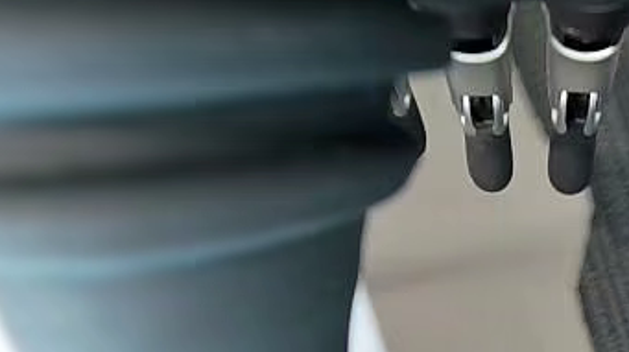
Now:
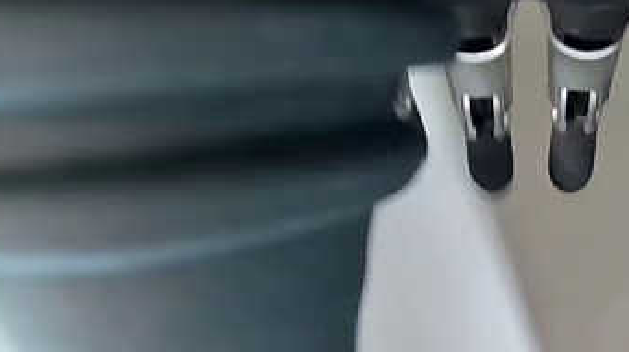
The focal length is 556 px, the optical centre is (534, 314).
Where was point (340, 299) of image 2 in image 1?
on the gripper
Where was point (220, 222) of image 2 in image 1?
on the gripper
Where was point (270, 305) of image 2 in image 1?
on the gripper
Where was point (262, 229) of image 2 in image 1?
on the gripper
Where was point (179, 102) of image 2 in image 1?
on the gripper
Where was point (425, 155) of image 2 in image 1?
on the gripper
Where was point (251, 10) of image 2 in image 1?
on the gripper
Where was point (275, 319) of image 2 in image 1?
on the gripper
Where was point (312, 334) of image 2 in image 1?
on the gripper
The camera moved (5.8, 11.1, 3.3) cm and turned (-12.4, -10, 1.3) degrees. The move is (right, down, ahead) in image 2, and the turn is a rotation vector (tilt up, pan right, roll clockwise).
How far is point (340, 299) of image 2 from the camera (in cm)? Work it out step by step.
Match in image 1: it moves with the camera, so can't triangulate
Depth by eye ≈ 7.1 cm
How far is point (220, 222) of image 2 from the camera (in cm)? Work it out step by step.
Match in image 1: it moves with the camera, so can't triangulate
Depth by eye ≈ 5.5 cm
